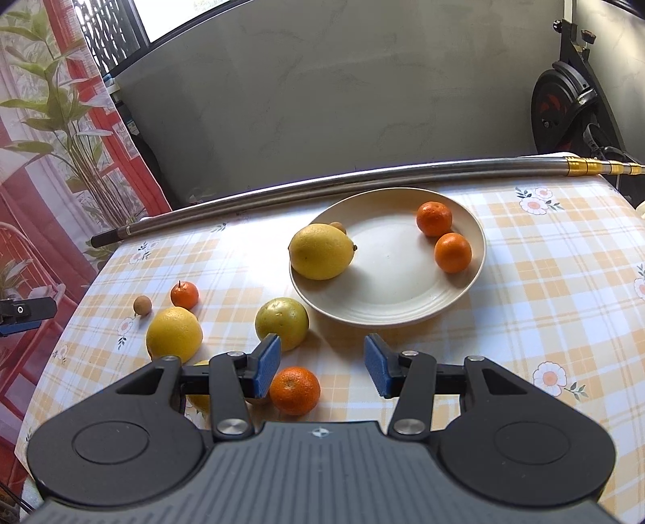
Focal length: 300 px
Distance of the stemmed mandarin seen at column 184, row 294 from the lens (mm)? 323 millimeters.
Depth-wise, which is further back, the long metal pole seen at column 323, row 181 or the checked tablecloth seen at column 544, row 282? The long metal pole is further away.
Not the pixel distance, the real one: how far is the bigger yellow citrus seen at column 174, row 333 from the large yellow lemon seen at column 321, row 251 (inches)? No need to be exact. Somewhere around 6 inches.
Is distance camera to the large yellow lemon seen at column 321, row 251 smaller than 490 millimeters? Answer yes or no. Yes
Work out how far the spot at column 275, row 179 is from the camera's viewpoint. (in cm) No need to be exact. 154 centimeters.
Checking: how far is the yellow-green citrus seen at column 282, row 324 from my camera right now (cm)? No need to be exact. 24 centimeters.
